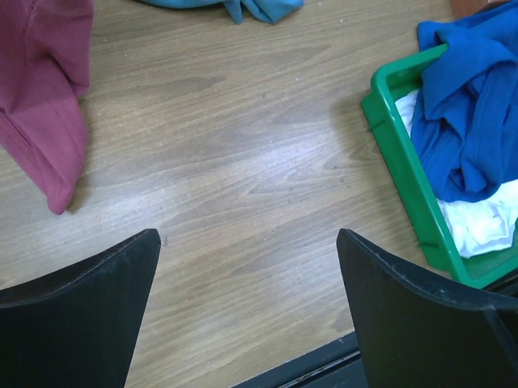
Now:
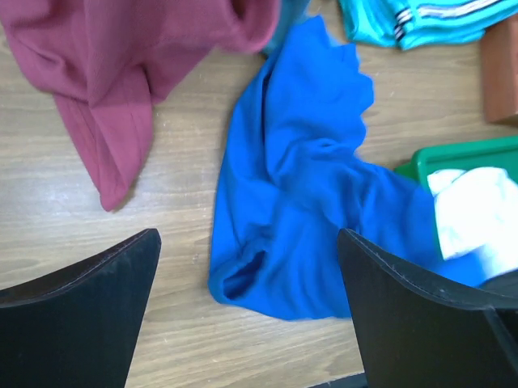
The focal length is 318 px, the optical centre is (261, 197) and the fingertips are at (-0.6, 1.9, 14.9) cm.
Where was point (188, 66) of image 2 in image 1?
[81, 40]
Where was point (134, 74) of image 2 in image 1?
[43, 67]
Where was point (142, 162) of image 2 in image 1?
[83, 157]
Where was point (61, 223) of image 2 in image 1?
[19, 237]
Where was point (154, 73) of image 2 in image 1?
[61, 60]
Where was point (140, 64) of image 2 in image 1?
[43, 54]
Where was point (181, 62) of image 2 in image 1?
[71, 35]
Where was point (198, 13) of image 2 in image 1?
out of view
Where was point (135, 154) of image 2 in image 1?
[71, 150]
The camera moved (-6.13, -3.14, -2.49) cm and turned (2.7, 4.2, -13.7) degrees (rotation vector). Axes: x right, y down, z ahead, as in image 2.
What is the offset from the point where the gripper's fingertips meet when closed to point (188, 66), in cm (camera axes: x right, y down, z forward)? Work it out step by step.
In image 1: (81, 40)
Lens distortion: small
With the camera's turn undone = (81, 40) rotated by (-2.7, -4.2, 13.7) degrees = (96, 11)
Parallax in x = 96 − 188 = -92 px
Pixels from centre = 96 − 261 = -165 px
Depth = (focal length × move right − pixels from centre × move ahead) ÷ parallax = (318 × (-6.13) − (-165) × (-2.49)) ÷ (-92) = (-1949.34 − 410.85) ÷ (-92) = -2360.19 ÷ (-92) = 25.7 cm
Right of the camera = (x − centre x) × depth ÷ focal length = (188 − 261) × 25.7 ÷ 318 = -5.9 cm
Down from the camera = (y − centre y) × depth ÷ focal length = (66 − 197) × 25.7 ÷ 318 = -10.6 cm
From the fingertips = (right, down, depth) − fingertips = (-5.9, -10.6, 25.7) − (-0.6, 1.9, 14.9) = (-5.3, -12.5, 10.8) cm
Between the fingers? no
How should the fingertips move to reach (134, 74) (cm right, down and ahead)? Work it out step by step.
In image 1: (43, 67)
Lens distortion: small
With the camera's turn undone = (43, 67) rotated by (-2.7, -4.2, 13.7) degrees = (50, 26)
Parallax in x = 50 − 134 = -84 px
Pixels from centre = 50 − 261 = -211 px
Depth = (focal length × move right − pixels from centre × move ahead) ÷ parallax = (318 × (-6.13) − (-211) × (-2.49)) ÷ (-84) = (-1949.34 − 525.39) ÷ (-84) = -2474.73 ÷ (-84) = 29.5 cm
Right of the camera ≈ -11.8 cm
Down from the camera ≈ -11.6 cm
From the fingertips = (right, down, depth) − fingertips = (-11.8, -11.6, 29.5) − (-0.6, 1.9, 14.9) = (-11.2, -13.5, 14.6) cm
Between the fingers? no
